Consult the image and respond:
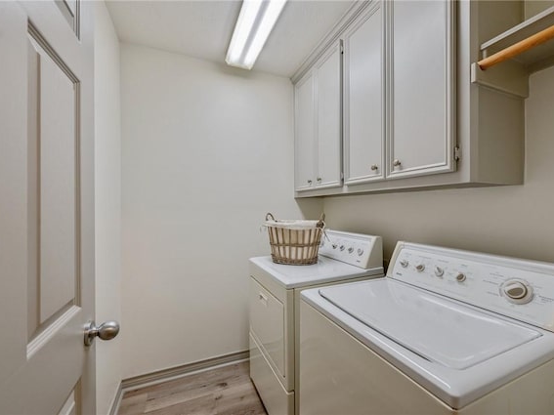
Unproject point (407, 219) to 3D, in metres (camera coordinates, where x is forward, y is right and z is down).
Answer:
(1.58, 0.81, 0.07)

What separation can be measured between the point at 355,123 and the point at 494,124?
2.31 ft

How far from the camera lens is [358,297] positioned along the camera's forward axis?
1.05 m

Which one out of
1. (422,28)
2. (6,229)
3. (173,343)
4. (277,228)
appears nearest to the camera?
(6,229)

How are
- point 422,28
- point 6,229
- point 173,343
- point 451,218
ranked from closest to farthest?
point 6,229
point 422,28
point 451,218
point 173,343

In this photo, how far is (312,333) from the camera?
1.02 m

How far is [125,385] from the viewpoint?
1876 millimetres

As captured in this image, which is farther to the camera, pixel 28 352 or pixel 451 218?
pixel 451 218

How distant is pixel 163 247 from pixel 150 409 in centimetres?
104

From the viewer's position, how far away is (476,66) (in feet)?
3.00

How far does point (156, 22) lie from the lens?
1689 mm

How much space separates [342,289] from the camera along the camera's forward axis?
1.14 meters

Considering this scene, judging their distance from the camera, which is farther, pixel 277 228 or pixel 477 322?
pixel 277 228

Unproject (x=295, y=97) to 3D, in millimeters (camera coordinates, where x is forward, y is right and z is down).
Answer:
(2330, 171, -993)

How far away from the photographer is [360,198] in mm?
1995

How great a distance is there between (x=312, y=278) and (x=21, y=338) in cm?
105

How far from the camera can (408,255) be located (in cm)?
126

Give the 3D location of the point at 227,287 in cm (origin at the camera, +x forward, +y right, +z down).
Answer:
(215, -41, 66)

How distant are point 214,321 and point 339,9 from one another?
235 centimetres

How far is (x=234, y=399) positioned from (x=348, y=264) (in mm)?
1205

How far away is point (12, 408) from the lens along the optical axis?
0.43 m

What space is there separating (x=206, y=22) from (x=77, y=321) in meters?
1.77

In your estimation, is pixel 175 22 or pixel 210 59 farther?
pixel 210 59
